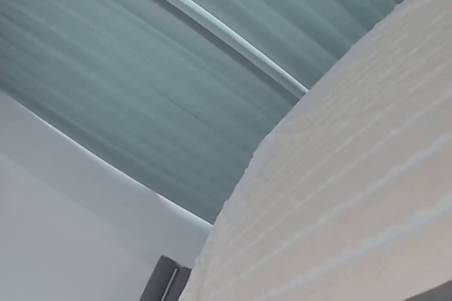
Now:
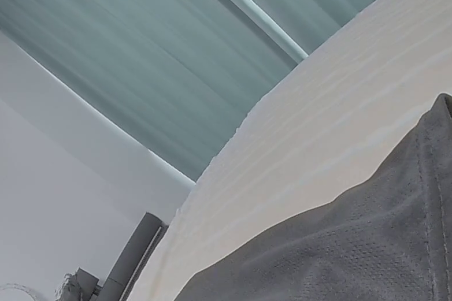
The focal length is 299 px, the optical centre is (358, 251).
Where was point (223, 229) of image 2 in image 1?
[260, 296]
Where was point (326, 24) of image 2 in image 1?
[322, 57]
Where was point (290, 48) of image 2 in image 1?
[288, 84]
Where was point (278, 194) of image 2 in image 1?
[319, 269]
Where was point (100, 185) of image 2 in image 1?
[113, 233]
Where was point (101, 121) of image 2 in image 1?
[108, 170]
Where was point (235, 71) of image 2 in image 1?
[236, 111]
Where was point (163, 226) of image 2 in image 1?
[181, 269]
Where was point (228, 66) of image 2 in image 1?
[229, 107]
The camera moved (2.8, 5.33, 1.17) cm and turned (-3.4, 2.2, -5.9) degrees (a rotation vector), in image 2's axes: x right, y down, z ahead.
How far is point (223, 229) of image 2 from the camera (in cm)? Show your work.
Match in image 1: (260, 296)
Lens distortion: too large to triangulate
Estimated depth ≈ 38.1 cm
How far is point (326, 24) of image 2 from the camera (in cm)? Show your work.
Match in image 1: (322, 57)
Lens distortion: too large to triangulate
Estimated depth ≈ 126.3 cm
